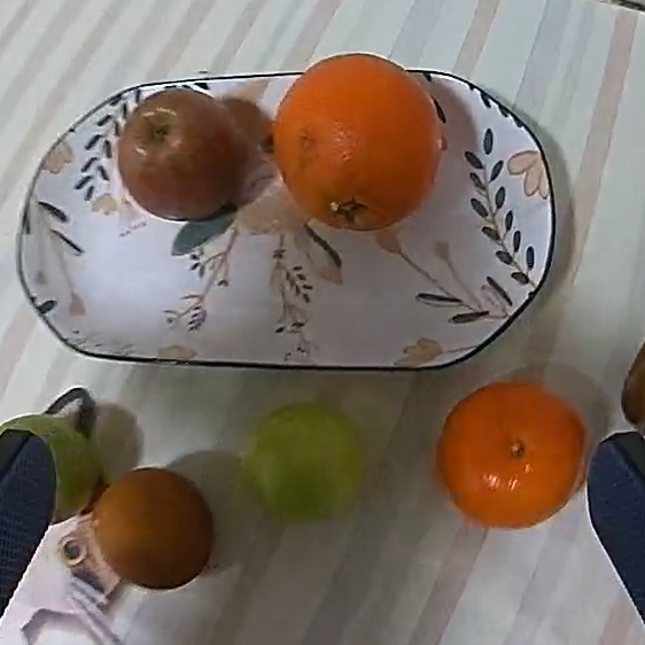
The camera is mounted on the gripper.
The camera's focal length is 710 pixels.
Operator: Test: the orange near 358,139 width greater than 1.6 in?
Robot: Yes
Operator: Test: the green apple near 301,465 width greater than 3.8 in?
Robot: No
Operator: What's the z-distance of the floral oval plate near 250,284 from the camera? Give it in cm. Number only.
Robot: 35.5
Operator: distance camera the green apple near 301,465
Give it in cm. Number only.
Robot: 26.8
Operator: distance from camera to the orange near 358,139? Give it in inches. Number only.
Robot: 11.6
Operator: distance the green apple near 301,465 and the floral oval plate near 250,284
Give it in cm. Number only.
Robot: 11.2
